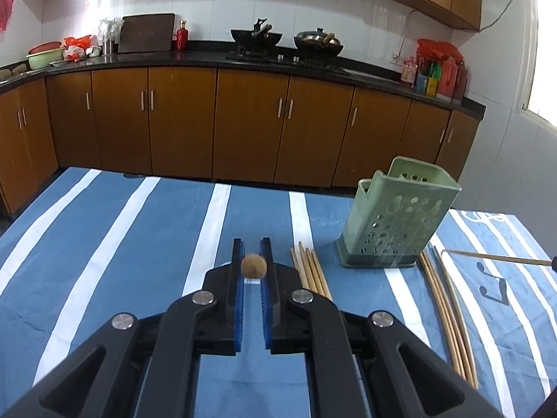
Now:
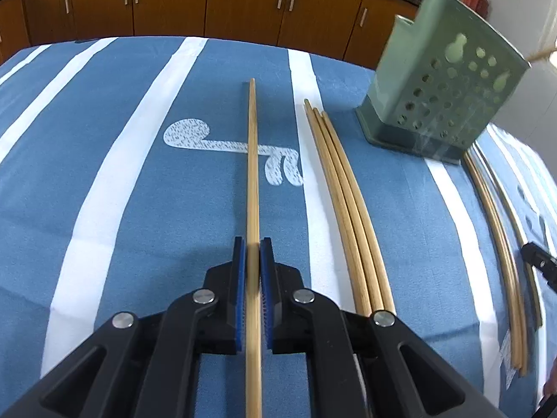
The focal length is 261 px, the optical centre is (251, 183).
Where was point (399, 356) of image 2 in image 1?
on the gripper
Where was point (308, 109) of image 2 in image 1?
[301, 249]
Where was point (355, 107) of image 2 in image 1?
[335, 240]
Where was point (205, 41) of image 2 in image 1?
[229, 189]
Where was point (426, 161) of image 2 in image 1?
[385, 271]
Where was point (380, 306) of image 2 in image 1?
hidden
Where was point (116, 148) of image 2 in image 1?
[188, 281]
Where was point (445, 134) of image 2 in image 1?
[397, 251]
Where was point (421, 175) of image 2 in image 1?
[378, 283]
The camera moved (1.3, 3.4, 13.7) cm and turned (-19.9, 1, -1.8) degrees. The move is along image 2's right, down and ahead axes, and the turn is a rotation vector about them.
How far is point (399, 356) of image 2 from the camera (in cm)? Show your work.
In image 1: it moves with the camera, so can't triangulate
Depth: about 4.7 cm
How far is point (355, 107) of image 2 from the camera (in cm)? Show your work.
In image 1: (335, 240)
Lens distortion: too large to triangulate
Depth: about 24.0 cm
